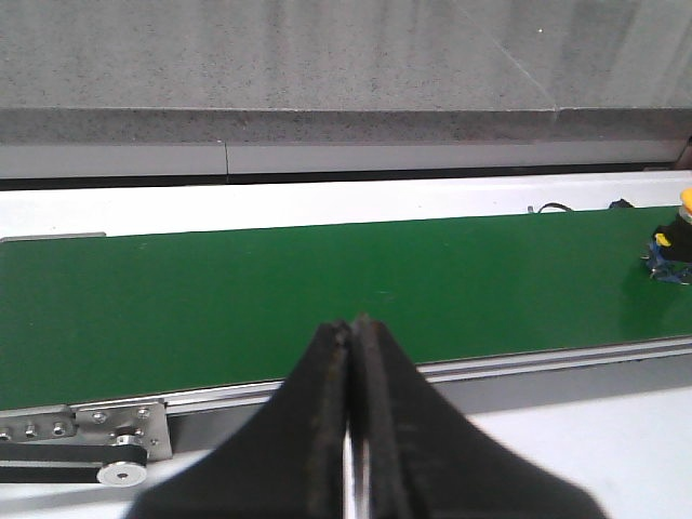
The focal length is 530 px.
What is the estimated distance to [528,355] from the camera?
370 millimetres

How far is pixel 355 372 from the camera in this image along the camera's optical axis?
0.341ft

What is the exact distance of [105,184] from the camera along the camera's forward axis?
578 mm

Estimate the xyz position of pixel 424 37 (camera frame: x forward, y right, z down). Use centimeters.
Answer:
(74.4, 10.8, -27.6)

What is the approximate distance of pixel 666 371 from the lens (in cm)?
45.0

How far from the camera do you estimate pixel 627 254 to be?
0.455m

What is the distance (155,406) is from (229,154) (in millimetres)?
327

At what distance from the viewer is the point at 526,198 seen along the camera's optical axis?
0.630m

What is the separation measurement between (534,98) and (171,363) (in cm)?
49.6

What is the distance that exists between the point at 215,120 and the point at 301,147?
100 millimetres

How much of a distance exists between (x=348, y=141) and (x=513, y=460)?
0.539m

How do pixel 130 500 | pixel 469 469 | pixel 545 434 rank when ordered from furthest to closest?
pixel 545 434, pixel 130 500, pixel 469 469

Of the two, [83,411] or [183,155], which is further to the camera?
[183,155]

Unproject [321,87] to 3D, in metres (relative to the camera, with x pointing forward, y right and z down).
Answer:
(0.593, -0.028, -0.166)

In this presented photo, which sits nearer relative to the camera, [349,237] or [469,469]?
[469,469]

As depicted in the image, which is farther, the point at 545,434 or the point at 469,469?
the point at 545,434

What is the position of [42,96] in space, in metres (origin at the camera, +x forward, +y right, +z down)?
(0.517, -0.294, -0.134)

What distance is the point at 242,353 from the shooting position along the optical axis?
34.8 centimetres

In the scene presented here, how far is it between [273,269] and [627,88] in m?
0.528

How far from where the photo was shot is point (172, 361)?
0.337 metres

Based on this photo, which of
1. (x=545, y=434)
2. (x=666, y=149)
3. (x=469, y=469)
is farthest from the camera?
(x=666, y=149)

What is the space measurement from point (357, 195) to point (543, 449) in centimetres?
32.5

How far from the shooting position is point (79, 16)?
68.2 cm
